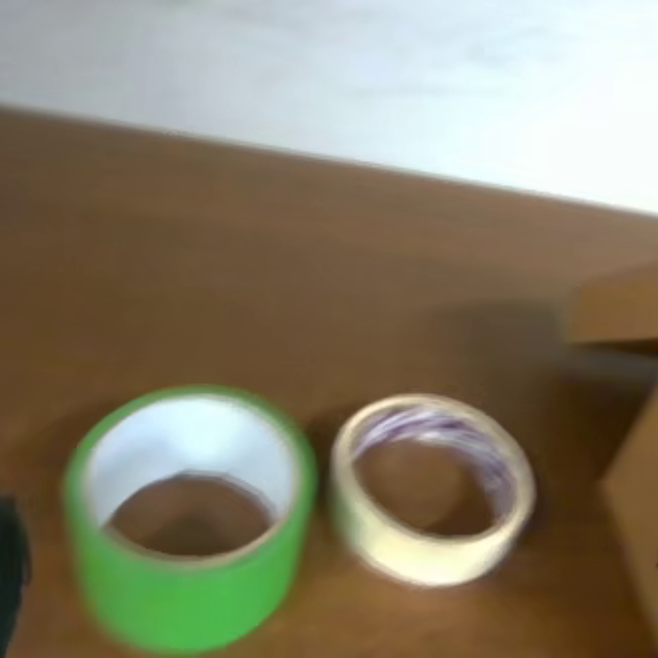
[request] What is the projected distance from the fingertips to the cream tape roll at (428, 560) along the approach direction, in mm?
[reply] 123 mm.
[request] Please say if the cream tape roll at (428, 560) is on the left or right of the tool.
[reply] Right.
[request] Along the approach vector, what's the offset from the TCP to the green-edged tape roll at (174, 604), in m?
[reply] 0.081 m.
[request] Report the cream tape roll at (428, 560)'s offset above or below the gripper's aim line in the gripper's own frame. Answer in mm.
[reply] Down: 144 mm.
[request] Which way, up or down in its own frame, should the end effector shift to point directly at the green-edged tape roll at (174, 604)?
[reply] Down.
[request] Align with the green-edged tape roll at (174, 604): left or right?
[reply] Left.
